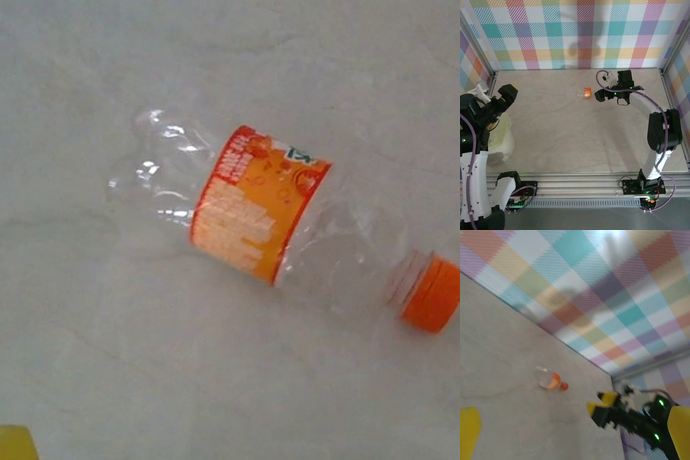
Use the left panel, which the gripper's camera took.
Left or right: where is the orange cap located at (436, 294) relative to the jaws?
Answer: right
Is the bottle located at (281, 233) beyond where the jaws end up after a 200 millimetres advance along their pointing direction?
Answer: no
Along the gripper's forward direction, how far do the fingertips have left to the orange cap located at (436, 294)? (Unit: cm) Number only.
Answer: 11.0
